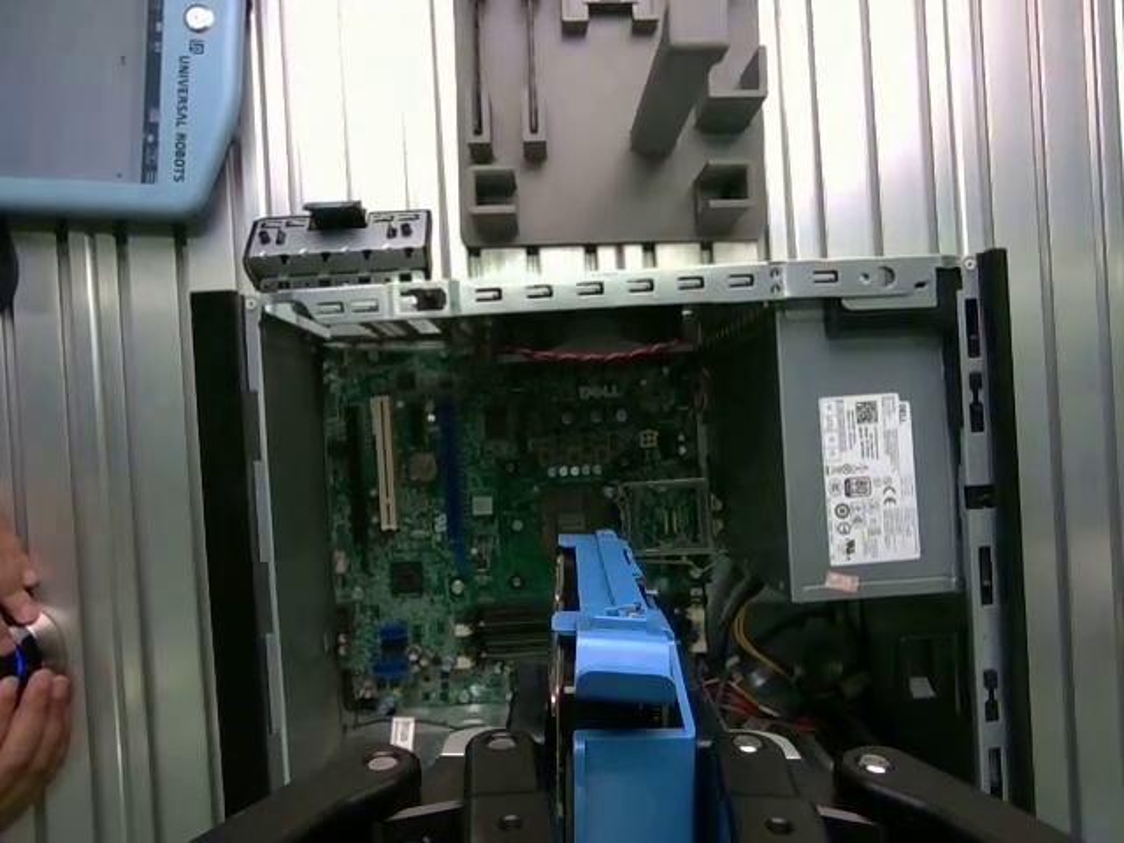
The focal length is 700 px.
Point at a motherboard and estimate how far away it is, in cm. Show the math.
Location: (466, 457)
Edge pixels: (333, 533), (715, 514)
Size in pixels = sqrt((715 - 333)^2 + (533 - 514)^2) = 382 px
Actual size: about 24.7 cm
Depth = focal length * actual size / size in pixels = 700 * 24.7 / 382 = 45.3 cm
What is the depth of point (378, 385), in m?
0.453
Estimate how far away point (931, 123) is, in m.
0.479
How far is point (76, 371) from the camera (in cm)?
46.6
